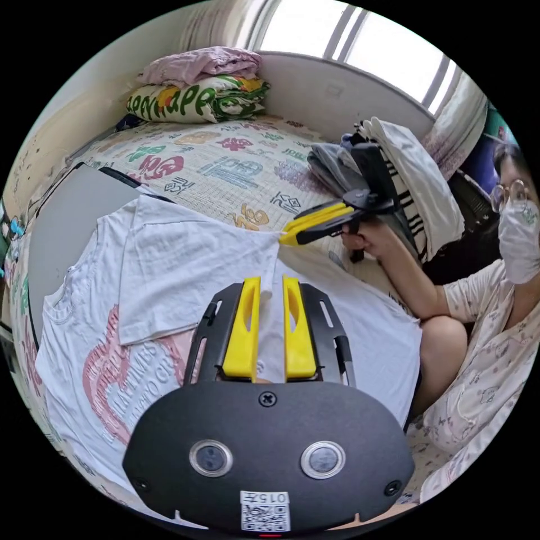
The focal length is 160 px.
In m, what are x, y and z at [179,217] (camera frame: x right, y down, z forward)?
(-0.188, -0.117, 0.275)

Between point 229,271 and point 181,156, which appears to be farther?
point 181,156

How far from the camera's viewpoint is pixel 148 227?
0.253 metres

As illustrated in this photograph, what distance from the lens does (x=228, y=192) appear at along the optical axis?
36.3 cm

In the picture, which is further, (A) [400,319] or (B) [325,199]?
(B) [325,199]

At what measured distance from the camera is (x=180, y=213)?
28.1 centimetres

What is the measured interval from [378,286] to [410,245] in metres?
0.190

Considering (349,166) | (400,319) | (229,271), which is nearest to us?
(229,271)

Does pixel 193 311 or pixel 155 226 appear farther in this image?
pixel 155 226

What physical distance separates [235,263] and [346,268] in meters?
0.235

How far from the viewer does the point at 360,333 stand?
0.258 metres

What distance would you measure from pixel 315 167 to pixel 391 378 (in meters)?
0.631

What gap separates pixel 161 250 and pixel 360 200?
36.5 cm

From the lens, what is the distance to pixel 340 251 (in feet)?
1.145

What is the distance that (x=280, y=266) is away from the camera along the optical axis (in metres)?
0.276

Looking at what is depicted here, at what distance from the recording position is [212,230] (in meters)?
0.278

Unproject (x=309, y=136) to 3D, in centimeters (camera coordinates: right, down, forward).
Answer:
(25.1, -95.0, 81.5)

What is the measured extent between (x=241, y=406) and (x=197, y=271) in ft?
0.757

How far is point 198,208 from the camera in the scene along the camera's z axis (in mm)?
315

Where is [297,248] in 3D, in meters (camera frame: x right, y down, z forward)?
(0.051, -0.055, 0.311)

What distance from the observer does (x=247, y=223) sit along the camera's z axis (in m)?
0.322

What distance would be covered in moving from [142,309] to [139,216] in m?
0.214

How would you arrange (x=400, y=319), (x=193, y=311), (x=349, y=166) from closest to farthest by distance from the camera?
(x=193, y=311) < (x=400, y=319) < (x=349, y=166)
